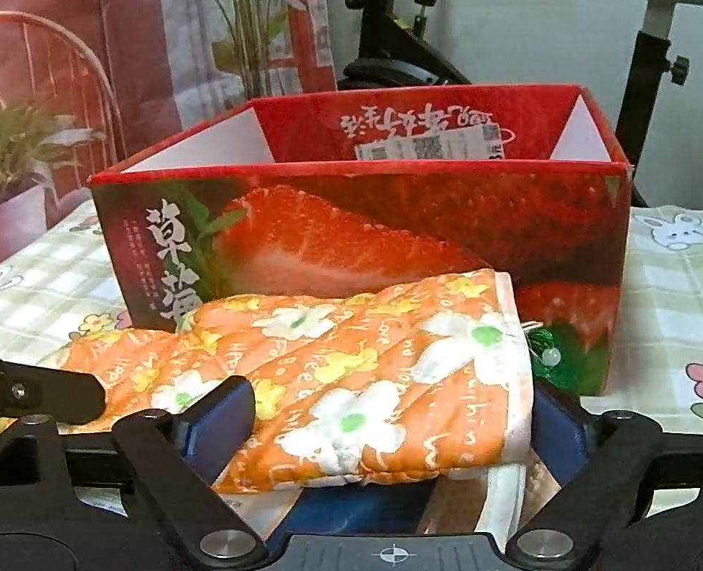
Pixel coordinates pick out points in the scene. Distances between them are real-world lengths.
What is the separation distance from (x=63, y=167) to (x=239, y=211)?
0.54 m

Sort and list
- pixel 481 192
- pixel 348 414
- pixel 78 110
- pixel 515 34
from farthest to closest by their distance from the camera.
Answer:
pixel 515 34 > pixel 78 110 > pixel 481 192 > pixel 348 414

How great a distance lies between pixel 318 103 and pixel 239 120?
7.4cm

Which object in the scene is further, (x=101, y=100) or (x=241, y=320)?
(x=101, y=100)

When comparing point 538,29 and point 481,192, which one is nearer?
point 481,192

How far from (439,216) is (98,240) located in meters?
0.47

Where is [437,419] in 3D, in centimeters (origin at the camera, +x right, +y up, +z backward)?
(2.1, -3.4, -13.2)

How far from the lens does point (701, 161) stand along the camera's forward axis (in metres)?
1.04

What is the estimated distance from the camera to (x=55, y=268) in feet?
1.69

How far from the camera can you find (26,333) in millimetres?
406

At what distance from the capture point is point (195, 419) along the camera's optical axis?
10.5cm

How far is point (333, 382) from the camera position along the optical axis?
0.512 ft

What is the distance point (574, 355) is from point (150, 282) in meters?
0.25

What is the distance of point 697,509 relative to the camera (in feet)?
0.18

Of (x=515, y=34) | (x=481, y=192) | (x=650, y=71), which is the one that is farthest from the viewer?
(x=515, y=34)

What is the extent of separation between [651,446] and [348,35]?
4.238 feet

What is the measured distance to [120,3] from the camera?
2.197 ft

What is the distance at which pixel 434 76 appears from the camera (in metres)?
1.08

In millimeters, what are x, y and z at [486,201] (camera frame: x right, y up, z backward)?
(59, 37, -232)

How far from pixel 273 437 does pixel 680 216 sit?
47.3cm

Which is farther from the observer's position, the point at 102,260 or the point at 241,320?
the point at 102,260

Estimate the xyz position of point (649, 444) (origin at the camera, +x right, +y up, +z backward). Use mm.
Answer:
(49, -27, -78)

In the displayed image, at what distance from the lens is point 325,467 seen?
13.5 centimetres
